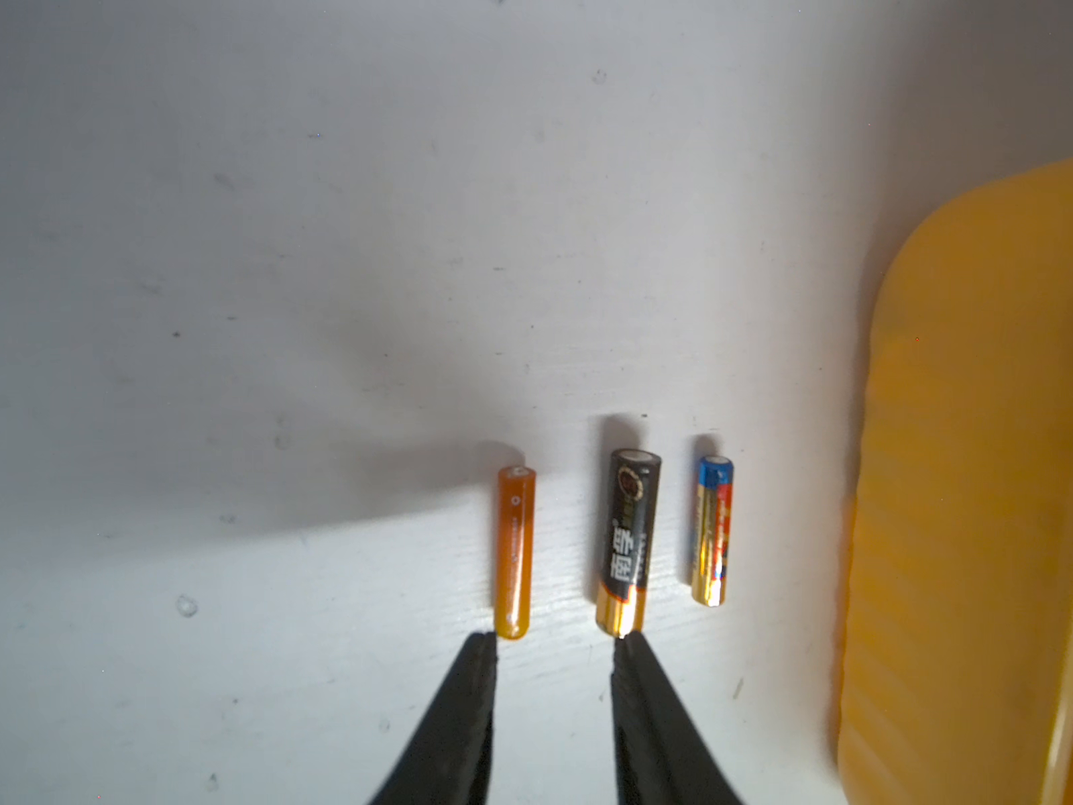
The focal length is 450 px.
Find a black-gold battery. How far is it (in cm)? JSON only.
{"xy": [634, 465], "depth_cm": 12.0}
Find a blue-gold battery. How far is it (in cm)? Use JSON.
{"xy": [714, 467], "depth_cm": 13.1}
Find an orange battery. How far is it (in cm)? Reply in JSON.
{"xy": [518, 479], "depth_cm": 11.7}
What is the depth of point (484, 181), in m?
0.110
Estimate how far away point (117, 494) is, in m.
0.103
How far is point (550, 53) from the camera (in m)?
0.109
